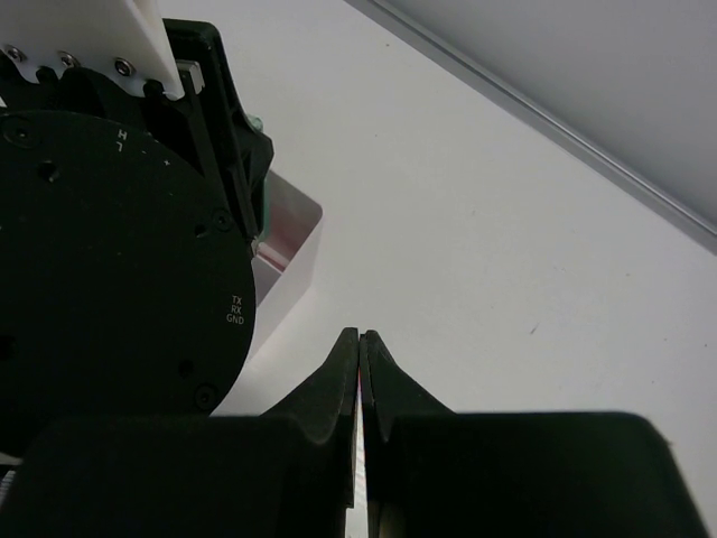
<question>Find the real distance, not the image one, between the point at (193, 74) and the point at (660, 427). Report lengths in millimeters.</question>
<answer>475mm.</answer>
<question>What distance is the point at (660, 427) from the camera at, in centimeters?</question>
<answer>41.0cm.</answer>
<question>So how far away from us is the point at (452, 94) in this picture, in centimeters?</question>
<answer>50.9cm.</answer>
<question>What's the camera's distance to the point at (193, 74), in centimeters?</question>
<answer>14.9cm.</answer>
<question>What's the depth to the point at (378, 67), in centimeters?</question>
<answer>50.6cm.</answer>
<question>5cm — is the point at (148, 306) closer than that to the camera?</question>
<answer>No.</answer>
